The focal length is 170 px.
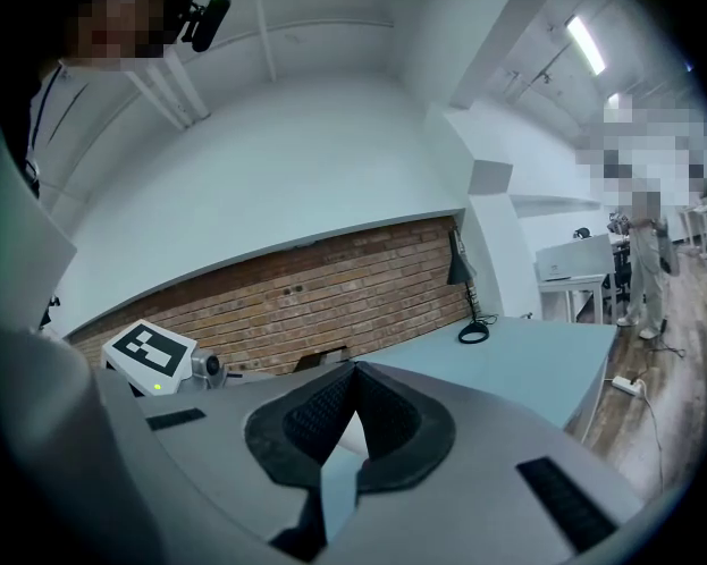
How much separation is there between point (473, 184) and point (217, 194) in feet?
5.03

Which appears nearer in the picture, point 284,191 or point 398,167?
point 284,191

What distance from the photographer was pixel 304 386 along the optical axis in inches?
2.88

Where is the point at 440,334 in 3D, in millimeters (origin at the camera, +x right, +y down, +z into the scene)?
(493, 295, 886)

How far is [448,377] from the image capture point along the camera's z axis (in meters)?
0.50

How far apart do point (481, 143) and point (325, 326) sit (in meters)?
1.47

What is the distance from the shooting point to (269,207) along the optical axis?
0.81 meters

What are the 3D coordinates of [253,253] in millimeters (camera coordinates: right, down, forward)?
(-521, -149, 812)

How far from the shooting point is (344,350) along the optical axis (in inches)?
34.47

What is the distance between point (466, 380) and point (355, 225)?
2.636ft

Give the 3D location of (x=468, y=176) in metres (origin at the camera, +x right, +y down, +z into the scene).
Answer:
(0.673, -0.621, 0.790)

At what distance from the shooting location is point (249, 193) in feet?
2.63

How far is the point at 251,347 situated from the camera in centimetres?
87.6

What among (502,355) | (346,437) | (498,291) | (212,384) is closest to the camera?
(212,384)

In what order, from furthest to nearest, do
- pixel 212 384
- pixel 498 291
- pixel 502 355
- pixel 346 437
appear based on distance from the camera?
pixel 498 291 > pixel 502 355 > pixel 346 437 > pixel 212 384

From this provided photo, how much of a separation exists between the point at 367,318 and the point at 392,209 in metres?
0.62

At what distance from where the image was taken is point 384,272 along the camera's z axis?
97.4 cm

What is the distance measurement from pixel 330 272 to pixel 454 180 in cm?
97.7

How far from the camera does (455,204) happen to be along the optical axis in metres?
0.91

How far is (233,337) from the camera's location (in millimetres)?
870

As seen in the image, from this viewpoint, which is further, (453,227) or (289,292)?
(453,227)

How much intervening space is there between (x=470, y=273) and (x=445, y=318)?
1.340 feet

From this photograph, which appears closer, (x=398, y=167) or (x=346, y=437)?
(x=346, y=437)
